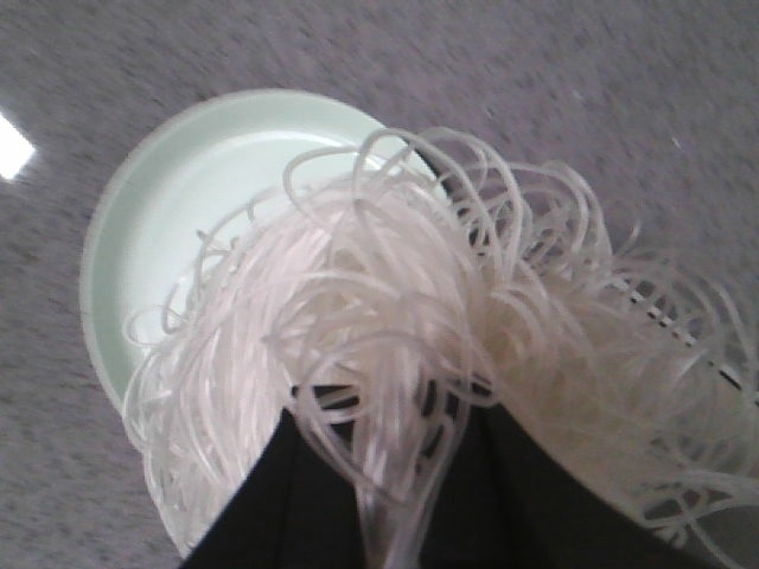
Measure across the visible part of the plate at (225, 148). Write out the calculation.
Actual size ≈ 15.2 cm
Edge pixels: (83, 328), (301, 91)
Apparent size = √((301 − 83)² + (328 − 91)²) = 322 px
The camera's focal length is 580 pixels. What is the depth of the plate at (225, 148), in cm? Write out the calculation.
Distance = focal length × actual size ÷ apparent size = 580 × 15.2 ÷ 322 = 27.4 cm
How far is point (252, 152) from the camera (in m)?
0.30
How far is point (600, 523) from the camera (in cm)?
8.3
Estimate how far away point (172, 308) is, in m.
0.29
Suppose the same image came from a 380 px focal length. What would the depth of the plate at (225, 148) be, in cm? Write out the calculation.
Distance = focal length × actual size ÷ apparent size = 380 × 15.2 ÷ 322 = 17.9 cm
